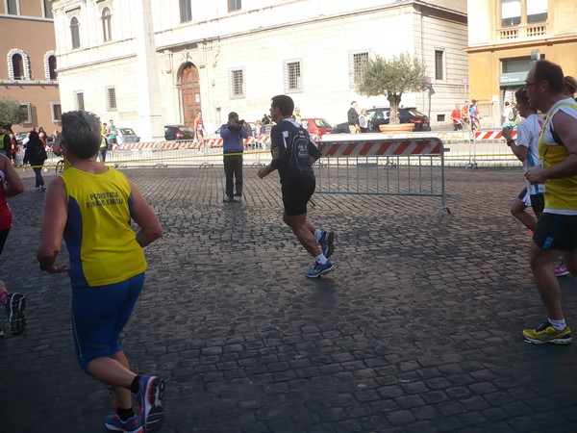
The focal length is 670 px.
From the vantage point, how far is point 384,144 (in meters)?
11.2

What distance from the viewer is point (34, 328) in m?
5.38

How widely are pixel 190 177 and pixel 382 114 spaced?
670 inches

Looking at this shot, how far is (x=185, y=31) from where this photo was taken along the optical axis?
48.6m

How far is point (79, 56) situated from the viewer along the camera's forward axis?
5872 cm

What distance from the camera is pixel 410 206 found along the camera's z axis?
38.4 feet

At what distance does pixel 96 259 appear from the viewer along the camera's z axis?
10.6 feet

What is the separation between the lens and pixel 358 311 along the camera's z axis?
18.0 feet

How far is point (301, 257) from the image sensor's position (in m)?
7.71

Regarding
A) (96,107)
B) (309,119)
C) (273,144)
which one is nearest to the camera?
(273,144)

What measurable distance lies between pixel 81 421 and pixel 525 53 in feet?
126

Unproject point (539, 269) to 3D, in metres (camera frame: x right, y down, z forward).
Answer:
(1.68, 0.36, 4.43)

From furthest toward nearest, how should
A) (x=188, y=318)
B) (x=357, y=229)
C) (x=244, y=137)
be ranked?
(x=244, y=137)
(x=357, y=229)
(x=188, y=318)

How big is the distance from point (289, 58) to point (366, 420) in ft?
133

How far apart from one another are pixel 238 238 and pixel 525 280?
13.5ft

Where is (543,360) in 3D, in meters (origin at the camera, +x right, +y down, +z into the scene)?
(1.65, 0.93, 4.30)

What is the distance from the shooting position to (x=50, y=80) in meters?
68.3

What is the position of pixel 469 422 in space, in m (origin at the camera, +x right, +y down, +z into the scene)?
(0.94, 1.07, 3.46)

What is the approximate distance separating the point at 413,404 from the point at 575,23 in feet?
121

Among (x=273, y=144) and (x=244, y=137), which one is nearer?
(x=273, y=144)

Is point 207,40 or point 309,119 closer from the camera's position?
point 309,119

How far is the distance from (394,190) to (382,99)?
26.2 meters

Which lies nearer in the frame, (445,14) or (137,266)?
(137,266)
